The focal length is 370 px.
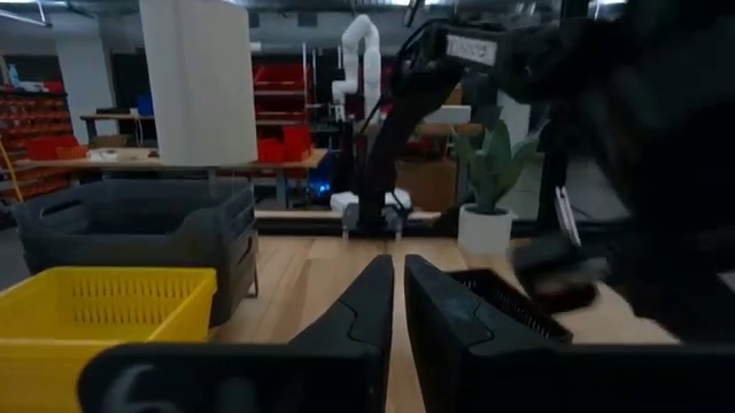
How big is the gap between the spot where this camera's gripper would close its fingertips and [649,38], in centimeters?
19.5

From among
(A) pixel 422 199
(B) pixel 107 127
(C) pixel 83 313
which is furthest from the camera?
(B) pixel 107 127

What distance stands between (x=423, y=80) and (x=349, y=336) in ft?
1.573

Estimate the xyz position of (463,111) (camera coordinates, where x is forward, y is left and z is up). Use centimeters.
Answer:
(243.3, -61.0, 64.4)

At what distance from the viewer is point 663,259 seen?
0.165m

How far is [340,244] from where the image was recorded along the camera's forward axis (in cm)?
72.7

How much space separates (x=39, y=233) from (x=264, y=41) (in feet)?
14.252

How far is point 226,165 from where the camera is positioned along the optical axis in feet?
2.009

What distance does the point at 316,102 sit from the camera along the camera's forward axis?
3.777 m

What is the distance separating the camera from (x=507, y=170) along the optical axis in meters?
0.655

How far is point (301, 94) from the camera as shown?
12.344 feet

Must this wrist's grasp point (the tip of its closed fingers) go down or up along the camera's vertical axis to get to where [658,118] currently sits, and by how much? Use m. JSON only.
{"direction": "up", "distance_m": 0.058}

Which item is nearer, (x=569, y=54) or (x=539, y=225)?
(x=569, y=54)

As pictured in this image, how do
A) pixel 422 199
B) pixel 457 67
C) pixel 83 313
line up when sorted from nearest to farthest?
1. pixel 83 313
2. pixel 457 67
3. pixel 422 199

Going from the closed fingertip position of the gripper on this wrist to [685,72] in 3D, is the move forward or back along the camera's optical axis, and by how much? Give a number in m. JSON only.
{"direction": "forward", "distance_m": 0.040}

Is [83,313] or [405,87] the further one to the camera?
[405,87]

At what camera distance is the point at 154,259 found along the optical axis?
34.8 cm

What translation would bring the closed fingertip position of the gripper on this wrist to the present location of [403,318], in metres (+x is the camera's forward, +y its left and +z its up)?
(0.369, -0.033, -0.121)

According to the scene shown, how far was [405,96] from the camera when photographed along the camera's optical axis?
1.727ft

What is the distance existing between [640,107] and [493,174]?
0.513 meters

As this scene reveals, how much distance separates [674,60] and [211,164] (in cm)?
58.7

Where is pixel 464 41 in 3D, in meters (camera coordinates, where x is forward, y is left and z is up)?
(0.388, -0.099, 0.177)

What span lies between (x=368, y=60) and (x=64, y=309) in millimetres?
2078

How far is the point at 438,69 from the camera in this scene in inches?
18.92

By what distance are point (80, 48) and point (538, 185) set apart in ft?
17.952

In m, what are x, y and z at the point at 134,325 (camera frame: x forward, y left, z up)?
(0.351, 0.224, -0.110)

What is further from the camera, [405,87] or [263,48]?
[263,48]
